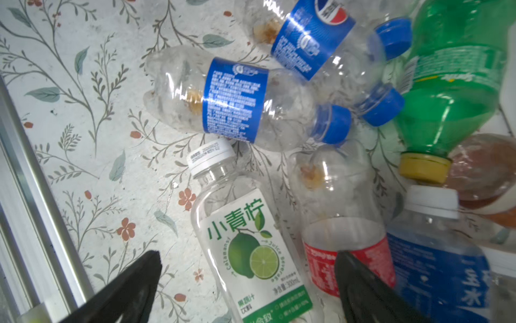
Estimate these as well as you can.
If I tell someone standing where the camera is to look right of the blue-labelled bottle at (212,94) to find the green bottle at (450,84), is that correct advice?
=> Yes.
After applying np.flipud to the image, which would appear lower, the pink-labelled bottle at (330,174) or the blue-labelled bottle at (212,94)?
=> The blue-labelled bottle.
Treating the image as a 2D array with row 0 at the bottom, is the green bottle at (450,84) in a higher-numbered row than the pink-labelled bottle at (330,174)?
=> Yes.
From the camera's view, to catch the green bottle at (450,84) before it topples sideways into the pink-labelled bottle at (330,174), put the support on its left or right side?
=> Left.
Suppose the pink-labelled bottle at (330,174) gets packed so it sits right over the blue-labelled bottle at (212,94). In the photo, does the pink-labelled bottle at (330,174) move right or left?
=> Left.
